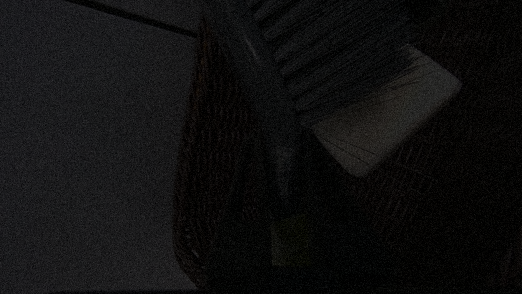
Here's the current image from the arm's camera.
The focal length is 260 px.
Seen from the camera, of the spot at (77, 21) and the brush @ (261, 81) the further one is the spot at (77, 21).
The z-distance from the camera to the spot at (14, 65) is 4.9 in.
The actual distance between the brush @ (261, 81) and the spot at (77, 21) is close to 4.2 in.
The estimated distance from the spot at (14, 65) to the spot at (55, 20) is 1.1 in.
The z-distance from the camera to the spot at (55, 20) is 5.0 in.
